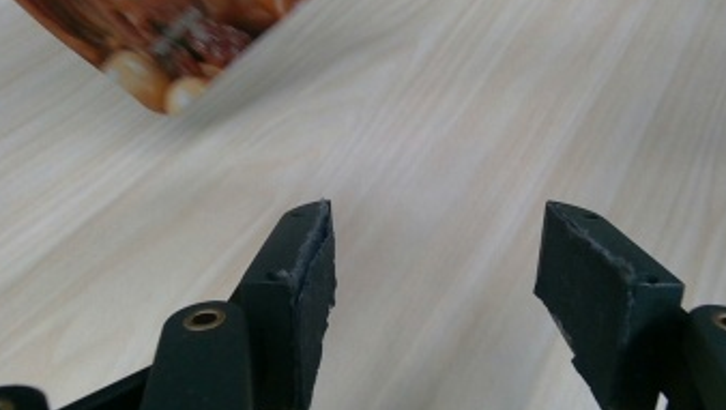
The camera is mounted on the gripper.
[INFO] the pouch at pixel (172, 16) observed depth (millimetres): 196
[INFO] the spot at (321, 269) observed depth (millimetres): 92
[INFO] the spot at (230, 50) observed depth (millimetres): 211
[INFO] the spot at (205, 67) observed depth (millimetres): 210
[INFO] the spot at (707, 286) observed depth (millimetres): 165
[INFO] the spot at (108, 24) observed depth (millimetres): 192
